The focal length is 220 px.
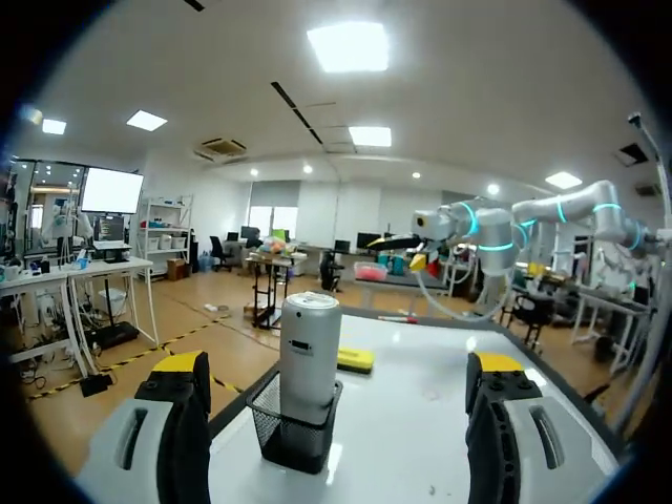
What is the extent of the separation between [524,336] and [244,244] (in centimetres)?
589.7

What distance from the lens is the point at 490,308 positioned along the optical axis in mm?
1946

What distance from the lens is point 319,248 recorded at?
4.888 m

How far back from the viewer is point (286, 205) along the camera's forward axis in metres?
5.185

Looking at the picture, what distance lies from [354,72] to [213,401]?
9.434 feet

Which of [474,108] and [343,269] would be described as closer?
[474,108]

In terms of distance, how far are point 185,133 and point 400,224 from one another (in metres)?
4.594

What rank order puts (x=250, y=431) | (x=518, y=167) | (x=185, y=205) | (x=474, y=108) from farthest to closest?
(x=185, y=205) → (x=518, y=167) → (x=474, y=108) → (x=250, y=431)

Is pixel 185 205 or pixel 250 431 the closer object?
pixel 250 431

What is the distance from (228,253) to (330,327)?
565.0 cm

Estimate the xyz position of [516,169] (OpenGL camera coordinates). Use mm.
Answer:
(3106, 1602, -2797)

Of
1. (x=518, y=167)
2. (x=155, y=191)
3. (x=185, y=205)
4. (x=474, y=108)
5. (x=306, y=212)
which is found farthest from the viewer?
(x=306, y=212)

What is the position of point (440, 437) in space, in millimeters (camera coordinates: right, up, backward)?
(137, -246, -210)

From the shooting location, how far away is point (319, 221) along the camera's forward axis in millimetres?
5032

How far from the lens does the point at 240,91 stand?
70.71 inches

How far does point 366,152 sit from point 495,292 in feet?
10.084

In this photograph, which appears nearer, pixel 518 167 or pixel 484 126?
pixel 484 126

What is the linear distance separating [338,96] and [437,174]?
2779 millimetres

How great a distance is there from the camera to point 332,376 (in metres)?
0.173

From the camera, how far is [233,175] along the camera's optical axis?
15.684 ft

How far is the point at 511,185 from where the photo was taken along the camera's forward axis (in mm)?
3435

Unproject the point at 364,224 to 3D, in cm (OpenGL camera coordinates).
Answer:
(51.9, 77.7, -482.4)

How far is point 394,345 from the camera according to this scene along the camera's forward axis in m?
0.517
